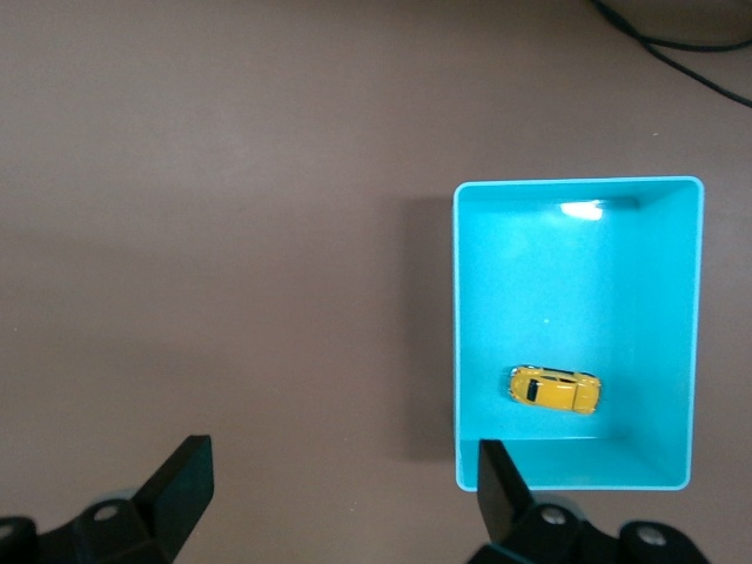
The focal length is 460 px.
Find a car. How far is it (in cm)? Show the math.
Position in the image: (555, 389)
Edges: (511, 383), (599, 396)
Size in the image = √((599 − 511)² + (396 − 383)²) = 89 px
Actual size ≈ 10.2 cm
Distance = focal length × actual size ÷ size in the image = 460 × 10.2 ÷ 89 = 52.7 cm
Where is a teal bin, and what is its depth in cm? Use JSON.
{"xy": [670, 294], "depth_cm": 45.0}
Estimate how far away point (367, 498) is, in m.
0.583
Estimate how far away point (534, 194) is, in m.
0.499
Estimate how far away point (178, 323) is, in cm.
57.1
